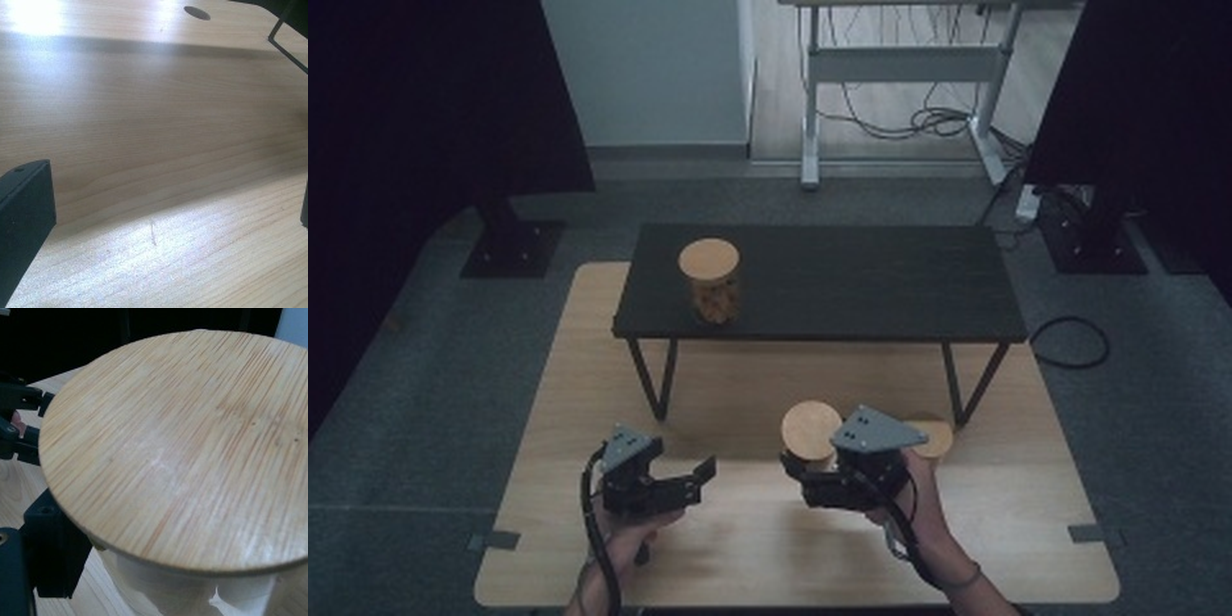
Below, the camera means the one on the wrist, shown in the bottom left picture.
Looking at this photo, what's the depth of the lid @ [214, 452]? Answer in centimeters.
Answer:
6.0 cm
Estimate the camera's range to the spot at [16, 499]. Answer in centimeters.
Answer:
29.2 cm
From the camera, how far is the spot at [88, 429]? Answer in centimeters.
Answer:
6.7 cm
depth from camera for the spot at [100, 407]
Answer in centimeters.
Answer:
7.2 cm
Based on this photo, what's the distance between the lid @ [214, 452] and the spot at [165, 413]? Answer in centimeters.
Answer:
1.7 cm
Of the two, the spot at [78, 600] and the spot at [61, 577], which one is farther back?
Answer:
the spot at [78, 600]
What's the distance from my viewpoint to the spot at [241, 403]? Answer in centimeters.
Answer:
7.0 cm
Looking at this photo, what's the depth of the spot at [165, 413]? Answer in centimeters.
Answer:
6.9 cm
